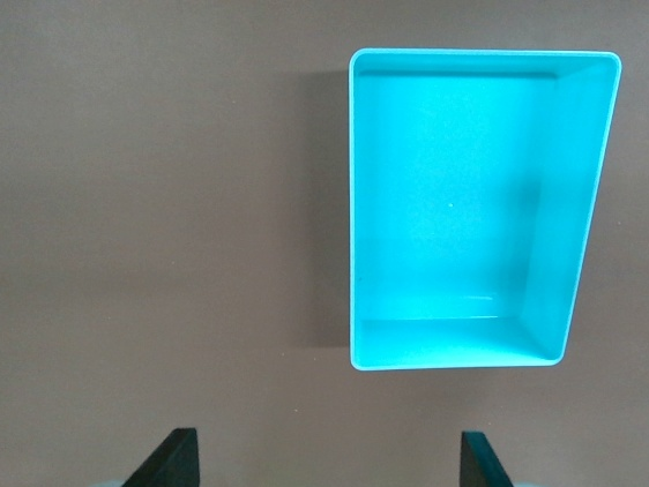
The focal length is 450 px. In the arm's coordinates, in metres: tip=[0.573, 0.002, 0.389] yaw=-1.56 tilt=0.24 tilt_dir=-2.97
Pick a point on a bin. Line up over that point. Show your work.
Bin: at (373, 208)
Going straight down, the gripper lands at: (336, 214)
Offset right in the image ≈ 0.044 m
Offset up in the image ≈ 0.007 m
Image right, in the arm's axes = (cos(yaw), sin(yaw)) = (cos(-1.56), sin(-1.56)) = (0.011, -1.000)
Image up, in the arm's axes = (-sin(yaw), cos(yaw)) = (1.000, 0.011)
Move = offset right · image right + offset up · image up = 0.044 · (0.011, -1.000) + 0.007 · (1.000, 0.011) = (0.007, -0.044) m
New position = tip + move = (0.573, 0.002) + (0.007, -0.044) = (0.580, -0.042) m
Distance to move = √(0.007² + (-0.044)²) = 0.045 m
Lined up before the move (within 0.02 m)? 0.045 ≥ 0.02, so no
